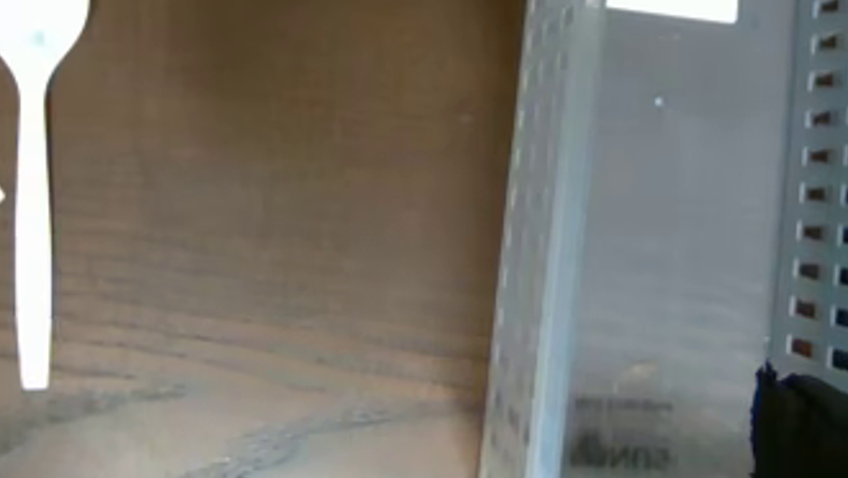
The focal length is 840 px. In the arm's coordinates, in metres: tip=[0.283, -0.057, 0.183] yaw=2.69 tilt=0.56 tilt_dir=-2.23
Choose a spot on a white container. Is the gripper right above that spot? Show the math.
White container: at (761, 124)
Where the gripper would land: (279, 269)
Error right in the image ≈ 0.178 m
Error up in the image ≈ 0.054 m
Image right, in the arm's axes = (cos(yaw), sin(yaw)) = (cos(2.69), sin(2.69)) = (-0.900, 0.436)
Image up, in the arm's axes = (-sin(yaw), cos(yaw)) = (-0.436, -0.900)
Move = error right × image right + error up × image up = 0.178 × (-0.900, 0.436) + 0.054 × (-0.436, -0.900) = (-0.184, 0.029) m
Target = tip + move = (0.283, -0.057) + (-0.184, 0.029) = (0.099, -0.028) m
Distance to move = √((-0.184)² + 0.029²) = 0.186 m
Lined up (within 0.02 m)? 0.186 ≥ 0.02, so no
